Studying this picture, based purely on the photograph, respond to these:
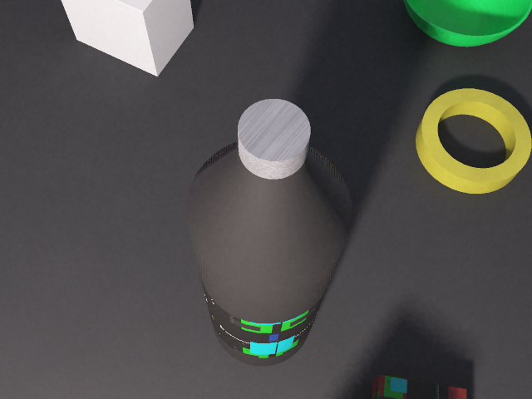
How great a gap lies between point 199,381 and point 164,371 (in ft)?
0.103

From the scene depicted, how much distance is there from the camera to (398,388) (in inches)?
18.76

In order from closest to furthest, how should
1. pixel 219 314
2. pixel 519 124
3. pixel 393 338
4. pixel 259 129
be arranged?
pixel 259 129, pixel 219 314, pixel 393 338, pixel 519 124

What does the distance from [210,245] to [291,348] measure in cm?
20.4

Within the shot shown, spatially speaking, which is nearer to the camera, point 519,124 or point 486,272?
point 486,272

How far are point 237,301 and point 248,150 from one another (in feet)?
0.396

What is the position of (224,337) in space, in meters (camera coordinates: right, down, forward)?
(-0.032, 0.106, 0.459)

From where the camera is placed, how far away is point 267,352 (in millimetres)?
451

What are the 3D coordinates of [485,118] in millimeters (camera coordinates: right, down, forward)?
(226, -83, 617)

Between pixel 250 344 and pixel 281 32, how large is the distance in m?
0.370

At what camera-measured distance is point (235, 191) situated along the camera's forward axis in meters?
0.271

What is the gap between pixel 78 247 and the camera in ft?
1.807

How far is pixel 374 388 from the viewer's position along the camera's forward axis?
0.493 metres

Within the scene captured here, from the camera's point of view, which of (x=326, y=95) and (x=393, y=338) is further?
(x=326, y=95)

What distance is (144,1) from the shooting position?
54.9 centimetres

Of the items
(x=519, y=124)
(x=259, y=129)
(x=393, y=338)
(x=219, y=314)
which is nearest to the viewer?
(x=259, y=129)

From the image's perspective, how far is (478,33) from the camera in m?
0.660

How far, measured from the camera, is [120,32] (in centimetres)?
59.2

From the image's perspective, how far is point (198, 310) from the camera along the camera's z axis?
0.528 m

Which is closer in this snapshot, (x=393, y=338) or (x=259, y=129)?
(x=259, y=129)

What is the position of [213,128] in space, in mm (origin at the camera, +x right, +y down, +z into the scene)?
(-54, -72, 608)

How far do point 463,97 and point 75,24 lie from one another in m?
0.405

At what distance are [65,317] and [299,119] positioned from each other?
36.1cm
